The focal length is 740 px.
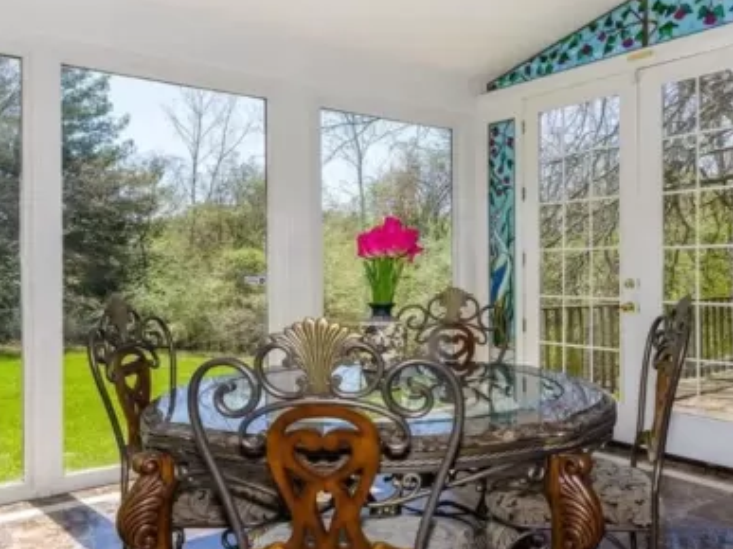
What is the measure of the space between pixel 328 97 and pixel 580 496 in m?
3.50

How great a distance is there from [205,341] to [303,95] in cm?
155

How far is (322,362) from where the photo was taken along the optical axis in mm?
1948

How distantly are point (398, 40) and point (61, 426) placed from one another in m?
2.82

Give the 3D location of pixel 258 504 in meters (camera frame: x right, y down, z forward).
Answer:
(-0.30, 0.65, 2.14)

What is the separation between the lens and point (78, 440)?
3883mm

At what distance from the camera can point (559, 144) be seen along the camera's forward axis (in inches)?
182

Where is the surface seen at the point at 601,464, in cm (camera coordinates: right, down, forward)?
(80, 65, 246)

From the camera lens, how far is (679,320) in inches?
84.1

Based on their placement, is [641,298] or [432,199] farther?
[432,199]

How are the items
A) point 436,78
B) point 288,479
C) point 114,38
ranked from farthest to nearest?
point 436,78 → point 114,38 → point 288,479

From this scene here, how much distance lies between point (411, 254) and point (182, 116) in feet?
5.66

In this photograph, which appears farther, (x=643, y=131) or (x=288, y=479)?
(x=643, y=131)

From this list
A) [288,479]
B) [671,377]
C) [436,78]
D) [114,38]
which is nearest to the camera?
[288,479]

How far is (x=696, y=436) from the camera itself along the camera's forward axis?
386 centimetres

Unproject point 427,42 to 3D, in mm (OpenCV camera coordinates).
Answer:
(383, -1428, 4552)

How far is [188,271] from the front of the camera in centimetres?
414

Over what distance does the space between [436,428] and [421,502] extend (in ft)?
3.95

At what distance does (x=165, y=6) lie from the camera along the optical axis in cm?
396

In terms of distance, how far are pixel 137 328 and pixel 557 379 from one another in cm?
147

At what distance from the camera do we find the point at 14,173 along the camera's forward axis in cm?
370

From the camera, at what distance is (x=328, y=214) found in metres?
4.61
